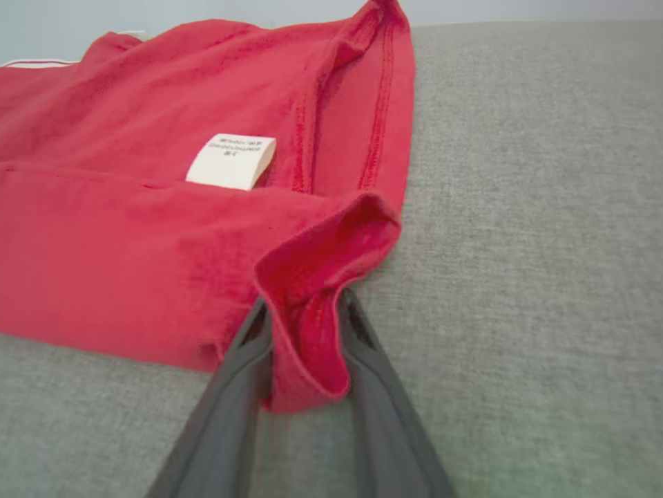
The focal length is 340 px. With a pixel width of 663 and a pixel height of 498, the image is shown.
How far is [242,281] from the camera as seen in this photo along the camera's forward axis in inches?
3.81

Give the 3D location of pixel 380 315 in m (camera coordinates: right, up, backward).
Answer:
(0.013, -0.019, -0.098)

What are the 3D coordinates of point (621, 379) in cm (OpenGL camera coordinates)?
(6.9, -3.1, -8.2)

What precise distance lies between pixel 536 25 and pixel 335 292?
0.778ft

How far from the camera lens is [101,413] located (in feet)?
0.296

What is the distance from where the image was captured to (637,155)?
0.413 ft

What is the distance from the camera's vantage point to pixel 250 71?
0.192m

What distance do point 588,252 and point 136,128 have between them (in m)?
0.188

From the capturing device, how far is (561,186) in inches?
4.70

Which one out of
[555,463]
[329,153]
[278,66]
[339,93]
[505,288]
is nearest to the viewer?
[555,463]

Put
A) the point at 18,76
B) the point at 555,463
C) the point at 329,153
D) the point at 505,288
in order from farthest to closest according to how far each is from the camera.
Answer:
the point at 18,76 > the point at 329,153 > the point at 505,288 > the point at 555,463

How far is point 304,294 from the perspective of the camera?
9.3 cm

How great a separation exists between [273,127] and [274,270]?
82 mm

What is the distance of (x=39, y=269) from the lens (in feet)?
0.360

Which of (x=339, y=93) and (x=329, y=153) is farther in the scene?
(x=339, y=93)

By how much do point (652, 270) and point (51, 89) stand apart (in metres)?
0.313

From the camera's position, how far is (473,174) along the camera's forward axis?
4.97 inches

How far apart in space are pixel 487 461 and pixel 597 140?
12.4 cm

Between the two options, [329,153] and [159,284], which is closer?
[159,284]

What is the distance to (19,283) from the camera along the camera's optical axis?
4.27 inches

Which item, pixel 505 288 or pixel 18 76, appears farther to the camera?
pixel 18 76

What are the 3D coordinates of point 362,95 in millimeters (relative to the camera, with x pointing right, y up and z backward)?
(14, 71, -158)

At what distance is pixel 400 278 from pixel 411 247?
0.012 meters
